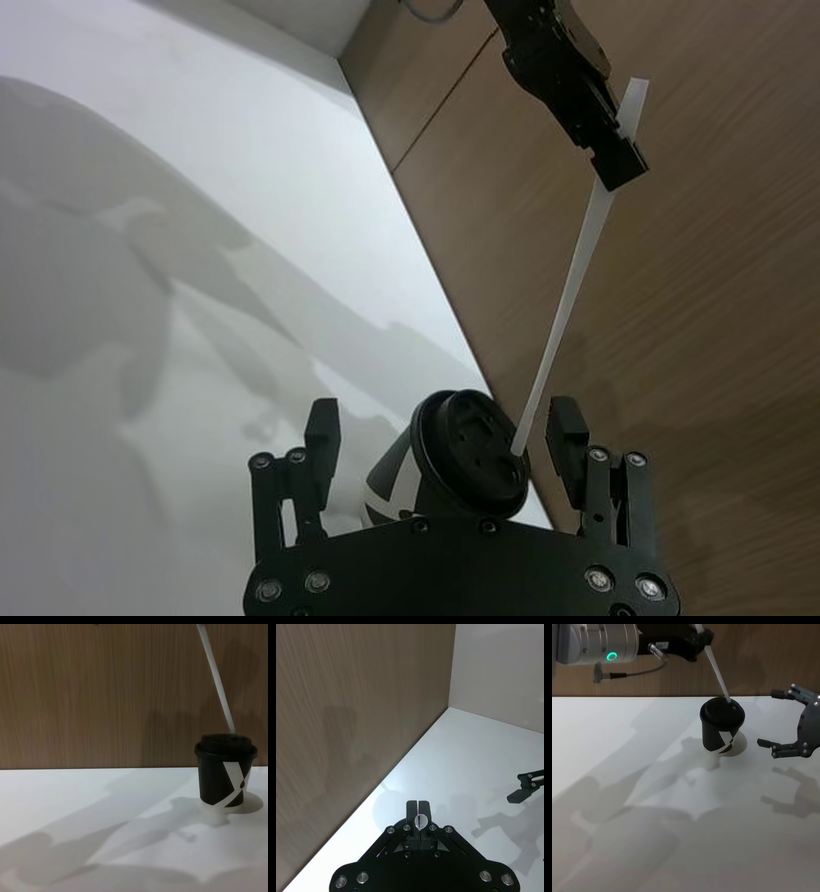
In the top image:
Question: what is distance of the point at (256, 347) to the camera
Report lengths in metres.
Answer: 0.40

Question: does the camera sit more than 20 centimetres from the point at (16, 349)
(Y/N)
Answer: Y.

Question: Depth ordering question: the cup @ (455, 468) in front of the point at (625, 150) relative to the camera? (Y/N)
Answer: N.

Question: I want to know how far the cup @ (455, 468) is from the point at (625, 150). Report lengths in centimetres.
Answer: 19

